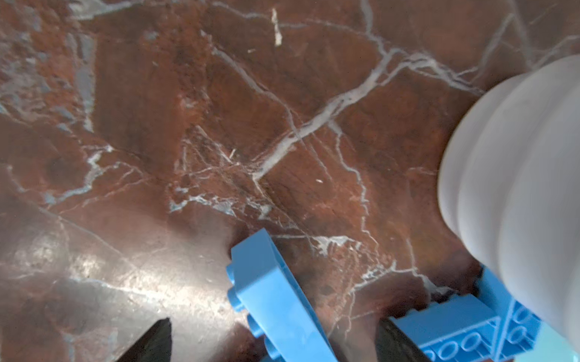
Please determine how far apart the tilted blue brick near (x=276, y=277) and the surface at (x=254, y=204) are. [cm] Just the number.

3.5

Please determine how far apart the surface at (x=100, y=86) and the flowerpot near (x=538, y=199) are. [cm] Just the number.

15.5

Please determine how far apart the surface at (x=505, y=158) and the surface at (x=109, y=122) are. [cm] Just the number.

15.1

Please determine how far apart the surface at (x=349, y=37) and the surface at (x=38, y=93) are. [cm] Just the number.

11.9

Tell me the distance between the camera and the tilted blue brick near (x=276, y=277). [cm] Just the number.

9.6

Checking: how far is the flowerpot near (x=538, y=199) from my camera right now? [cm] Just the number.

8.9

